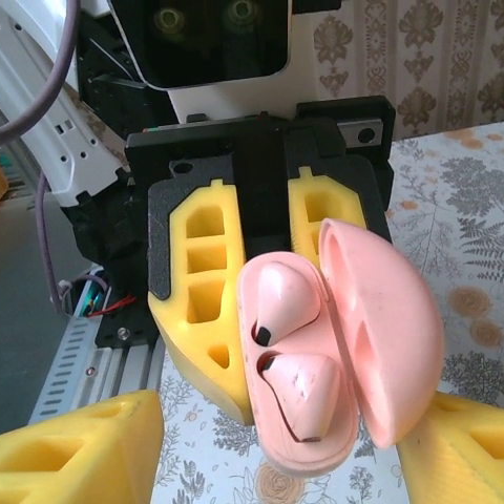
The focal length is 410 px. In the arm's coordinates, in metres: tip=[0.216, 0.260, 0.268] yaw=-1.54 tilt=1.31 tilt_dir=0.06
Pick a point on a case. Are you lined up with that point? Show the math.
Case: at (296, 446)
Where the gripper would land, going straight down: (278, 407)
Error right in the picture ≈ 0.005 m
Error up in the picture ≈ -0.014 m
Picture right, in the arm's axes = (cos(yaw), sin(yaw)) = (cos(-1.54), sin(-1.54)) = (0.031, -1.000)
Picture up, in the arm's axes = (-sin(yaw), cos(yaw)) = (1.000, 0.031)
Move = error right · picture right + error up · picture up = 0.005 · (0.031, -1.000) + (-0.014) · (1.000, 0.031) = (-0.014, -0.005) m
New position = tip + move = (0.216, 0.260) + (-0.014, -0.005) = (0.202, 0.255) m
Length of the move = √((-0.014)² + (-0.005)²) = 0.015 m
Lined up (within 0.02 m)? 0.015 < 0.02, so yes
